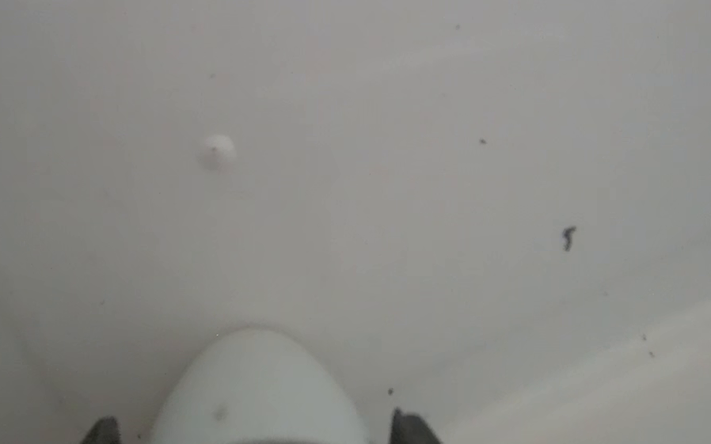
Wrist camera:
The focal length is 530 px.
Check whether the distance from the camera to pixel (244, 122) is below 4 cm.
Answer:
no
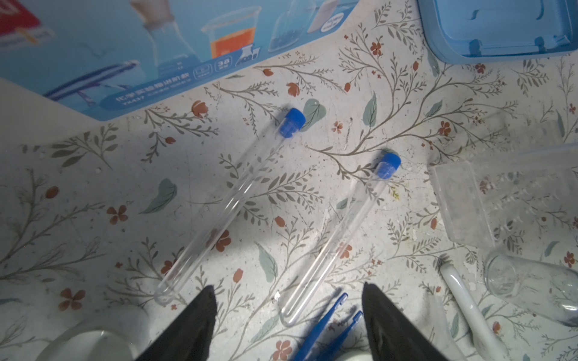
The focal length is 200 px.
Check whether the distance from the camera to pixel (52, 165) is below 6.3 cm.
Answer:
no
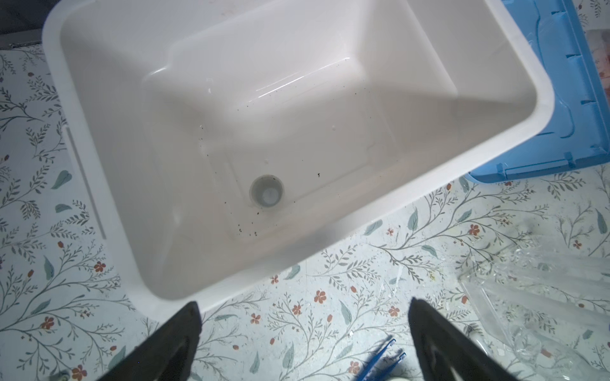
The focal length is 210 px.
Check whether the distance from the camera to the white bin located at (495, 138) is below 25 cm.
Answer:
yes
